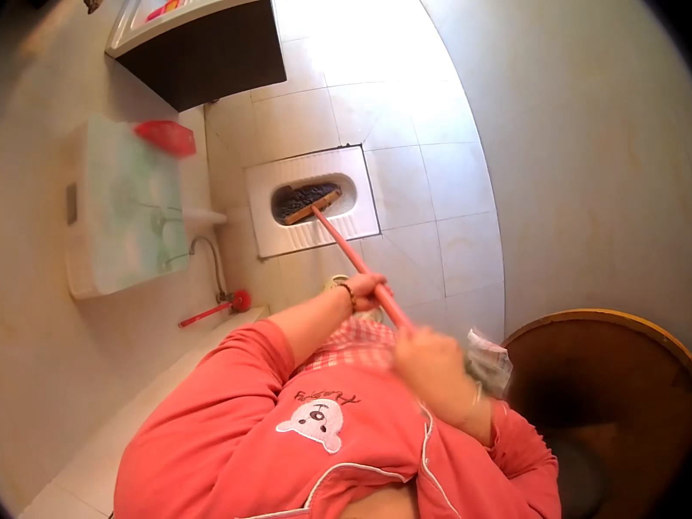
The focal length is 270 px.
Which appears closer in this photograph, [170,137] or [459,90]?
[170,137]

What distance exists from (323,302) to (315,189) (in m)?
0.99

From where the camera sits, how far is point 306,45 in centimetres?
116.1

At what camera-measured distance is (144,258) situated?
47.6 cm

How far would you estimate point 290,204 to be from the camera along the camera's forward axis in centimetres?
131.5

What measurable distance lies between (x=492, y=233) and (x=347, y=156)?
90.3 cm

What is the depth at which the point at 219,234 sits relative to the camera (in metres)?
1.27

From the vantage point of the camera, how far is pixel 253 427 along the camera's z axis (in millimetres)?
153

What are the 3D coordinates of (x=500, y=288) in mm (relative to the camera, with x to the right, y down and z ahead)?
(919, 170, 1382)

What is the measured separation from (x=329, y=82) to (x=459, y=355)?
1.43m

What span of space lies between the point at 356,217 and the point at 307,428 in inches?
46.94

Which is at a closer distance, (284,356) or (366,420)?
(366,420)

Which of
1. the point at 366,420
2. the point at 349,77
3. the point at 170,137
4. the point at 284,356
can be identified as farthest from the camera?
the point at 349,77

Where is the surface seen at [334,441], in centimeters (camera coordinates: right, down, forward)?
(-0.6, 13.3, 16.3)

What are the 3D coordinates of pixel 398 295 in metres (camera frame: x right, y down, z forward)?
(0.275, 0.188, 1.366)

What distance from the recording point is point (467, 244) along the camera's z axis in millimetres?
1349

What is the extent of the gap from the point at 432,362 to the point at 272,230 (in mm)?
1144

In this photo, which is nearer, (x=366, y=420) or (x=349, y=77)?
(x=366, y=420)

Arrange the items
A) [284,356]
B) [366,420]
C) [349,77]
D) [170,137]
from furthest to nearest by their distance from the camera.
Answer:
[349,77], [170,137], [284,356], [366,420]

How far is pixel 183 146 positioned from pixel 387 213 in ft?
3.17

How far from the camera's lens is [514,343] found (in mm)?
1088

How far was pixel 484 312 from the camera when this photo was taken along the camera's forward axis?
54.68 inches

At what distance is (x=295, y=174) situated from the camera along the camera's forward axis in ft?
4.16
